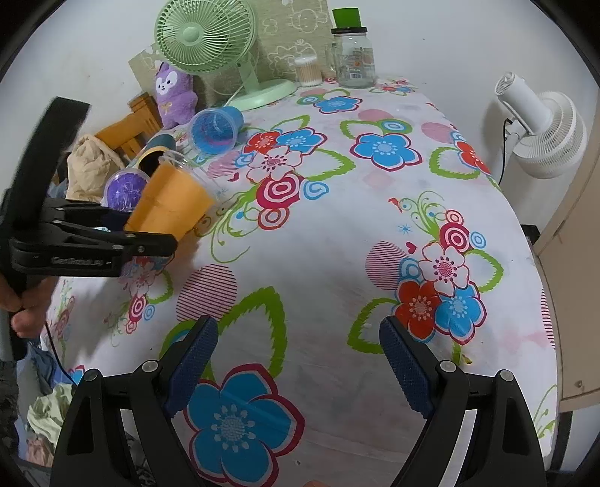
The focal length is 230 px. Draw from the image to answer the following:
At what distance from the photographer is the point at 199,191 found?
177 mm

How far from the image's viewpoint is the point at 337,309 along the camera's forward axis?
144 mm

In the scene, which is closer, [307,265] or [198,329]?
[198,329]

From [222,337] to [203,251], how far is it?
0.085 meters

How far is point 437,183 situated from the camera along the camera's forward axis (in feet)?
0.602

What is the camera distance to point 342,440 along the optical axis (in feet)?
0.320

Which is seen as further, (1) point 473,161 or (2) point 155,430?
(1) point 473,161

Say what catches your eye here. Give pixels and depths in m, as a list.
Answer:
- cup (170, 204): 0.168 m

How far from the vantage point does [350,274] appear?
0.156 m

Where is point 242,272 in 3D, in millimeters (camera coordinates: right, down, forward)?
(-44, 13, 177)

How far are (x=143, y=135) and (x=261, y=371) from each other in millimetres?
869

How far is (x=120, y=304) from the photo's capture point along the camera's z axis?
0.190m

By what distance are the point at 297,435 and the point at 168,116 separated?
69.9cm

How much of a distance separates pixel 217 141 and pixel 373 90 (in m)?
0.313

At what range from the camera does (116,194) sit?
209 mm

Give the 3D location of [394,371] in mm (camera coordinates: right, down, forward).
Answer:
(44, 53, 90)

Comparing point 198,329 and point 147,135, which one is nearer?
point 198,329

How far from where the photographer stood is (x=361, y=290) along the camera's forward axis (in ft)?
0.484
